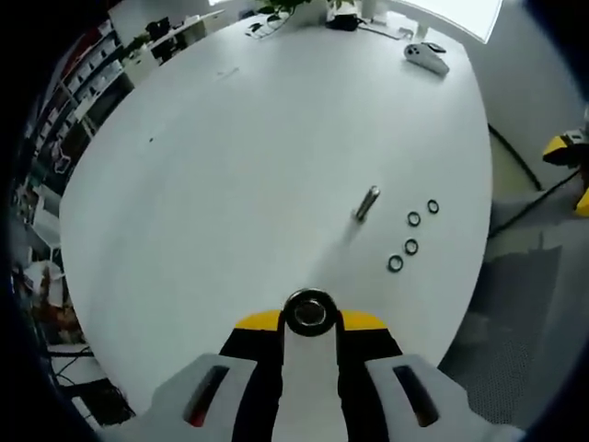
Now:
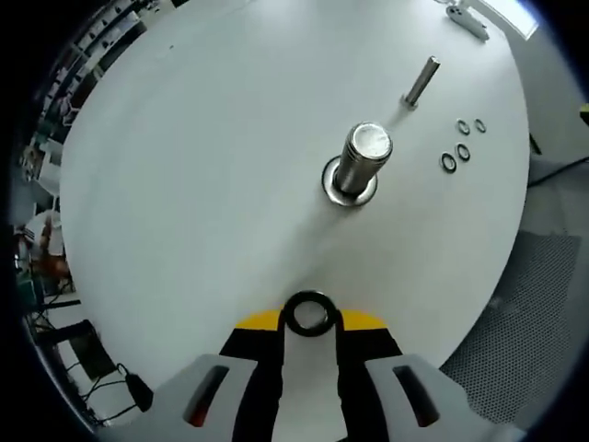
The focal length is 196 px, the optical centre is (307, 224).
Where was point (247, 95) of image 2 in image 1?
[226, 224]
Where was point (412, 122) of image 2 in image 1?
[363, 234]
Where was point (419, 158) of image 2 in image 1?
[367, 268]
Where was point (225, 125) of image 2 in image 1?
[214, 255]
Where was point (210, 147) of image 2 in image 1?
[206, 273]
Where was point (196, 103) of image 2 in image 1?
[185, 226]
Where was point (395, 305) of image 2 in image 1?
hidden
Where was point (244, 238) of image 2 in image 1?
hidden
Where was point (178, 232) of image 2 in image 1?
[195, 335]
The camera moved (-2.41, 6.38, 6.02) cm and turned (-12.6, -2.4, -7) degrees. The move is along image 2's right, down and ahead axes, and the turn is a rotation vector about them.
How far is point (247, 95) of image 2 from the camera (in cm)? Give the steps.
Same point in image 1: (226, 224)
Lens distortion: too large to triangulate
Depth by eye: about 14.7 cm
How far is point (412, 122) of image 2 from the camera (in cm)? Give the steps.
Same point in image 1: (363, 234)
Lens distortion: too large to triangulate
Depth by eye: about 13.7 cm
